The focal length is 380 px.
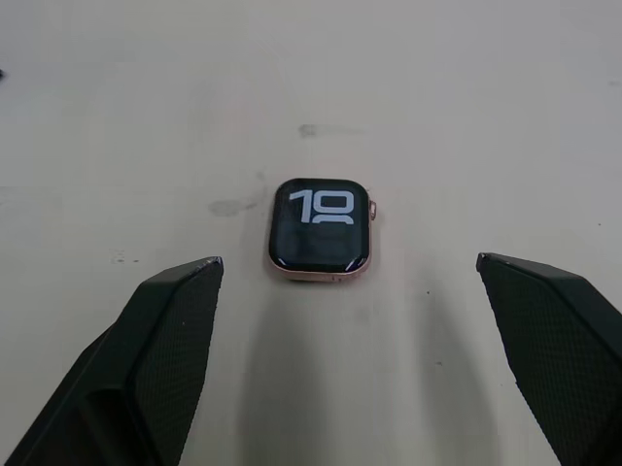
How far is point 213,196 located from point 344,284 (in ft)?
0.198

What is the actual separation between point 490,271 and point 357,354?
0.145 ft

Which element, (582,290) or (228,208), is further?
(228,208)

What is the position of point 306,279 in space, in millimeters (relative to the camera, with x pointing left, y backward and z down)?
(2, -124, 17)

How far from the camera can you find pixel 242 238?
0.134 m

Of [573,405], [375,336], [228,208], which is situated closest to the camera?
[573,405]

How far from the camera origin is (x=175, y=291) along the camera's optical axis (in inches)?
2.89

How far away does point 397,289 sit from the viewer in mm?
123

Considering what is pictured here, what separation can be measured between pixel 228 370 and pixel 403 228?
7.4 cm

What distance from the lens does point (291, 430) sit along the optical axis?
10.1 centimetres

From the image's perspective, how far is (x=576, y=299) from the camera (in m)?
0.069

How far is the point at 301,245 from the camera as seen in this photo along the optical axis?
12.5cm

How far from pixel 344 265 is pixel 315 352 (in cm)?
2.8

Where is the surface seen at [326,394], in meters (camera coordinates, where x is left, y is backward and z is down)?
(-0.004, -0.106, 0.046)

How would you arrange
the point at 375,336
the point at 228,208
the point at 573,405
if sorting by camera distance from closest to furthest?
1. the point at 573,405
2. the point at 375,336
3. the point at 228,208

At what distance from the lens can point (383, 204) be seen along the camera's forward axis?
0.142m

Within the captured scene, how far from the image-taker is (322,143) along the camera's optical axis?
6.33 inches

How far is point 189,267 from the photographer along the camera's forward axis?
0.289ft

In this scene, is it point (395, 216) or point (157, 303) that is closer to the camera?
point (157, 303)

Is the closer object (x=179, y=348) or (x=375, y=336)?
(x=179, y=348)

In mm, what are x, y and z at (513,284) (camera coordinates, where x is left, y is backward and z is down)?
(-45, -86, 13)

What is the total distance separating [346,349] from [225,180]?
79 millimetres
